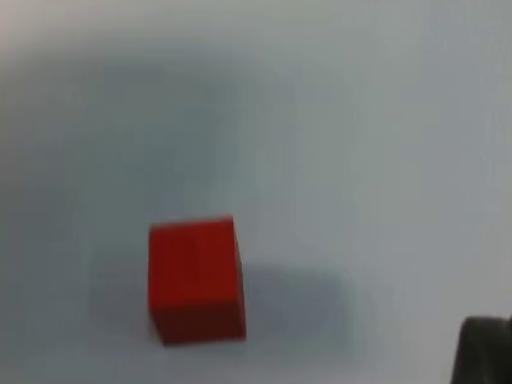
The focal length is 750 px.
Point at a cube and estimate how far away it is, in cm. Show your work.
Location: (195, 279)
Endpoints: (189, 221), (198, 342)
Size in the image = sqrt((198 - 189)**2 + (342 - 221)**2) = 121 px
Physical size ~ 7.0 cm
Distance = focal length * physical size / size in the image = 750 * 7.0 / 121 = 43.4 cm
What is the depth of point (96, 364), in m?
0.44
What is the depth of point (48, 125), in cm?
55.9
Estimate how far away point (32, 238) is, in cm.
50.0
